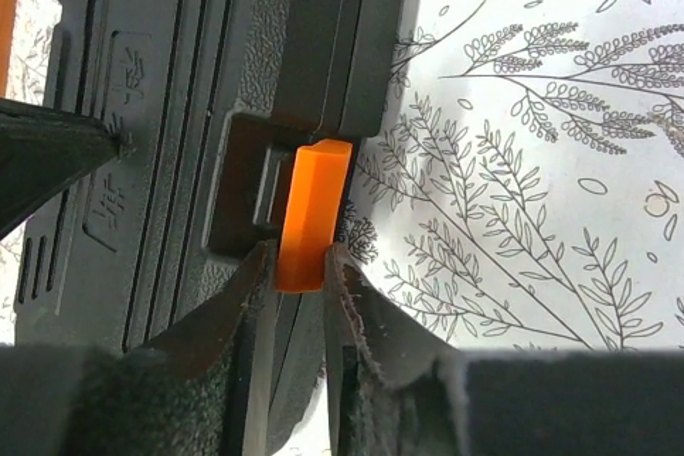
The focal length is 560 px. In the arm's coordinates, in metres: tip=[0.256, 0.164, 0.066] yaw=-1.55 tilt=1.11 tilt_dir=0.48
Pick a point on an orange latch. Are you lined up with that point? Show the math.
Orange latch: at (323, 163)
Spot straight below the gripper: (308, 253)
Gap right in the image: about 0.004 m
Gap up in the image: about 0.025 m
Image right, in the arm's axes = (cos(yaw), sin(yaw)) = (cos(-1.55), sin(-1.55)) = (0.021, -1.000)
Image up, in the arm's axes = (-sin(yaw), cos(yaw)) = (1.000, 0.021)
Move = gap right * image right + gap up * image up = 0.004 * (0.021, -1.000) + 0.025 * (1.000, 0.021) = (0.025, -0.003) m
New position = tip + move = (0.256, 0.164) + (0.025, -0.003) = (0.281, 0.161) m
Distance to move = sqrt(0.025^2 + (-0.003)^2) = 0.025 m
Lined up (within 0.02 m)? 0.025 >= 0.02, so no
